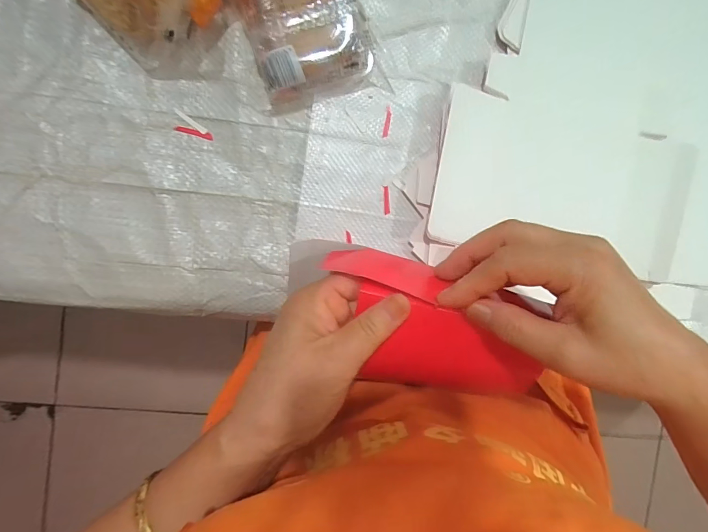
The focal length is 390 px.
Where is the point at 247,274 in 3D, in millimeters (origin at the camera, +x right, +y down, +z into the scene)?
(-86, 7, 334)

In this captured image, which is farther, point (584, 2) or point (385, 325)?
point (584, 2)

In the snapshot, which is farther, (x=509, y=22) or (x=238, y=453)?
(x=509, y=22)

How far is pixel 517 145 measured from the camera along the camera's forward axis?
329 millimetres

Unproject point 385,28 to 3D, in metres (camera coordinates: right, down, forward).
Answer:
(0.028, -0.197, 0.322)

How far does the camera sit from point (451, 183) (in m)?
0.316

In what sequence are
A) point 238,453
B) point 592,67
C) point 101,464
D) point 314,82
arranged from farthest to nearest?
point 101,464
point 592,67
point 314,82
point 238,453

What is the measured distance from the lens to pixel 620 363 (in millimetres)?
183

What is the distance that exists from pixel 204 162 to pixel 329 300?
0.557 feet

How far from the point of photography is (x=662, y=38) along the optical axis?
33.1 centimetres

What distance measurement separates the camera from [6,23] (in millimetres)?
304

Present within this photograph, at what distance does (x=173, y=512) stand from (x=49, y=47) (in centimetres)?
33.0

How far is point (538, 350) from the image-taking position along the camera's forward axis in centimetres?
20.2

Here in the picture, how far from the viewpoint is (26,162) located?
31.2 centimetres

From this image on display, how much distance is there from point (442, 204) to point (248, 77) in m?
0.184

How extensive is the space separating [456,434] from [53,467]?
117.9 cm

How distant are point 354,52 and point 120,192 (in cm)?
20.9

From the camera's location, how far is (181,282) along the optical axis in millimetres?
331

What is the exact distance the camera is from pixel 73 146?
313mm

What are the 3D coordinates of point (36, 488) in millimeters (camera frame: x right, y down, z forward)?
(-759, 536, 1021)

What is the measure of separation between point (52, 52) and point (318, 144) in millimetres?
200

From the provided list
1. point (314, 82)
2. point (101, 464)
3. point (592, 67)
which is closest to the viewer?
point (314, 82)

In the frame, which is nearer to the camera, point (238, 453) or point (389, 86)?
point (238, 453)
